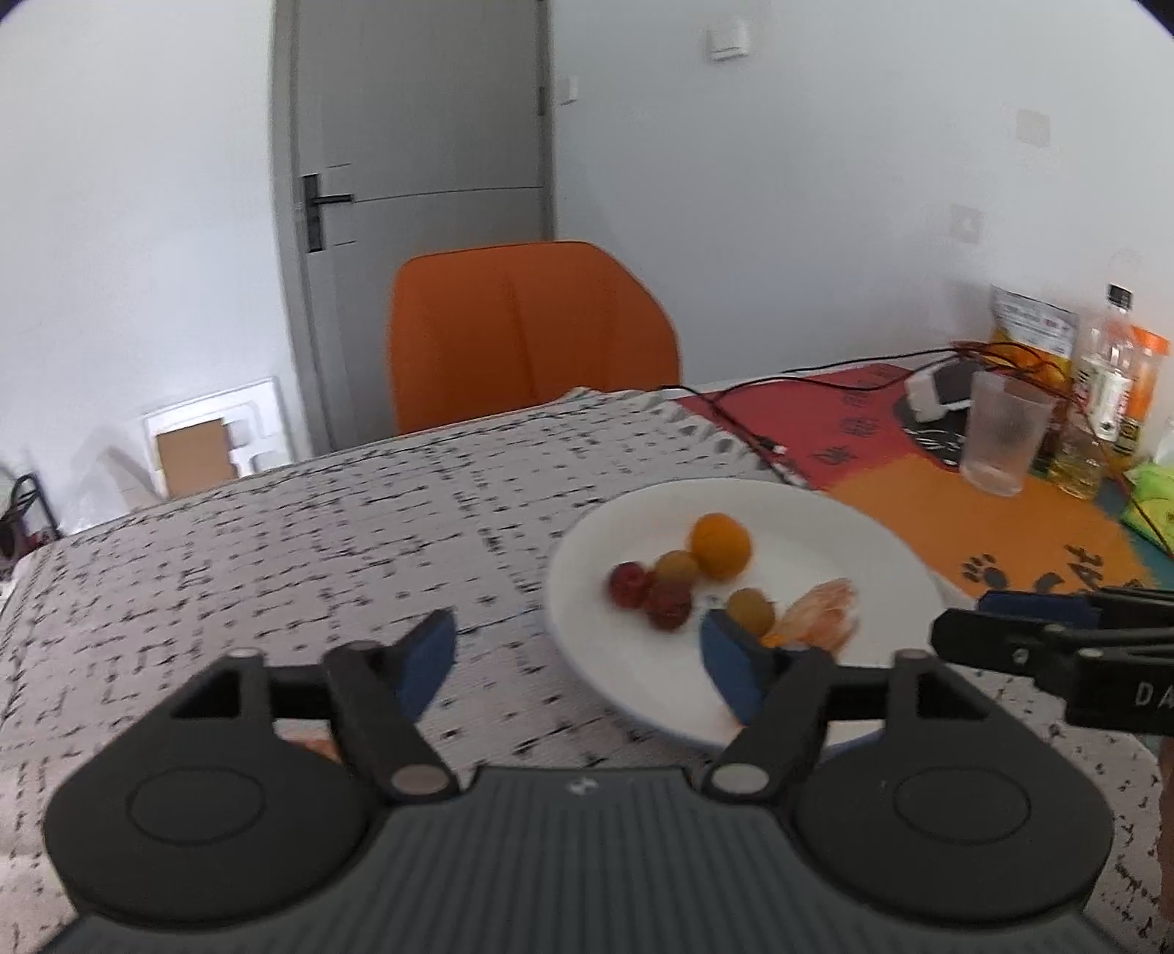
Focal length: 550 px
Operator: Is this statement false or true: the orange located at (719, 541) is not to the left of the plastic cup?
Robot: false
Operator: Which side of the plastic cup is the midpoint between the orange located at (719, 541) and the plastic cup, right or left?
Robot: left
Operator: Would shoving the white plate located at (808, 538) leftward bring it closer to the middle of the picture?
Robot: yes
